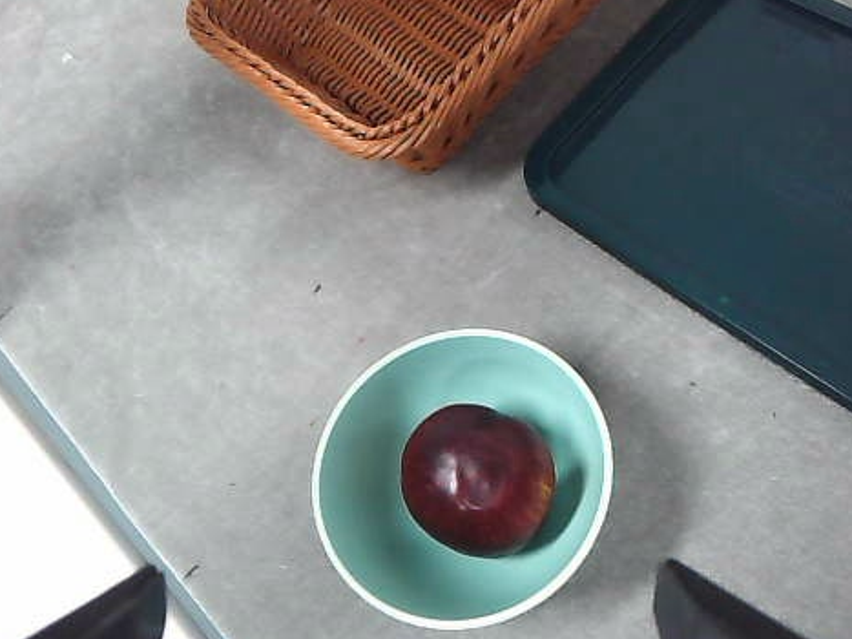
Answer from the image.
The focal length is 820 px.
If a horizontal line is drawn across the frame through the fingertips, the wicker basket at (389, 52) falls above it.
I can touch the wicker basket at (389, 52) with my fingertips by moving 0.5 in to the left, 3.3 in up and 16.1 in forward.
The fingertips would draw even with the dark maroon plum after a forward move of 7.0 in.
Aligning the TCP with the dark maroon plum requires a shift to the right.
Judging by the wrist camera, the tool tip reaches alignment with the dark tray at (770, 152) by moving up.
